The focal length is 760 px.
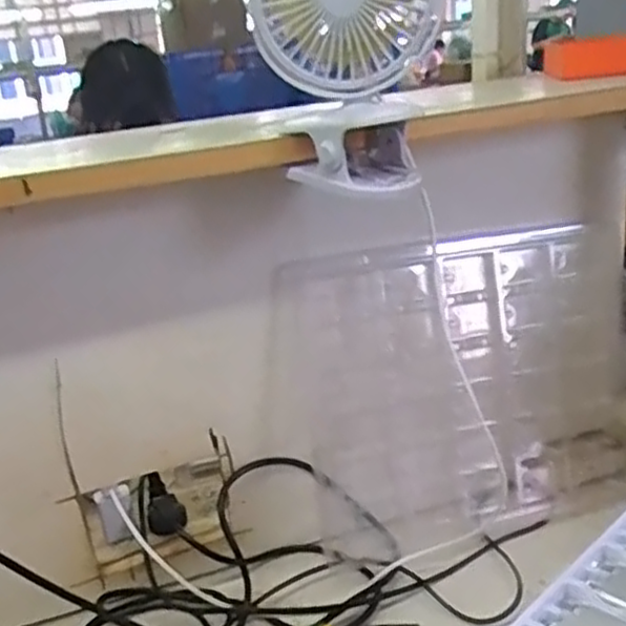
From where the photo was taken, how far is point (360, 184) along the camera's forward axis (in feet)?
1.58

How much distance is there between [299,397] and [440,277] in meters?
0.15

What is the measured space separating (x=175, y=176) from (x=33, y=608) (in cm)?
36.7

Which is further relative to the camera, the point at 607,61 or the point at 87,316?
the point at 607,61

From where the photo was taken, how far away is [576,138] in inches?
25.67

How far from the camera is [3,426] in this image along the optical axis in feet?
1.87

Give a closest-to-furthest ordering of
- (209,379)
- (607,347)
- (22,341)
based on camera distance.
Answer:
(22,341) → (209,379) → (607,347)

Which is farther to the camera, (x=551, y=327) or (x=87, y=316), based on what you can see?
(x=551, y=327)

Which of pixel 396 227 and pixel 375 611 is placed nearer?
pixel 375 611

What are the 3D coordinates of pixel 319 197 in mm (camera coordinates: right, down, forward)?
(5, -89, 592)

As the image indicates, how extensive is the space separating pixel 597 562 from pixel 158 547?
39.4 cm

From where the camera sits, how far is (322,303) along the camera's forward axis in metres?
0.60

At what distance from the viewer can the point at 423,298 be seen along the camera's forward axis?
2.037 feet

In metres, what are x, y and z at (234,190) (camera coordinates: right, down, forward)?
(-0.056, -0.087, 0.544)

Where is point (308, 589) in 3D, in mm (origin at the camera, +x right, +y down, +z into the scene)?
(-4, 227, 616)

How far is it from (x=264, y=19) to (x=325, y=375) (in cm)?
27.6

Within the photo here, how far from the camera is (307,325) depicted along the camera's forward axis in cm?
60.1

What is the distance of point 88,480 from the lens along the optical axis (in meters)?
0.60

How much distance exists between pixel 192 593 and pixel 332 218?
34.0 centimetres

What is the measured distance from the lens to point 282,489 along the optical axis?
25.59 inches

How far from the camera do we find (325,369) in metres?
0.62

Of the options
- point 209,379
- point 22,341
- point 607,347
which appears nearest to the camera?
point 22,341

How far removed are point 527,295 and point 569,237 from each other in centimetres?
6.4
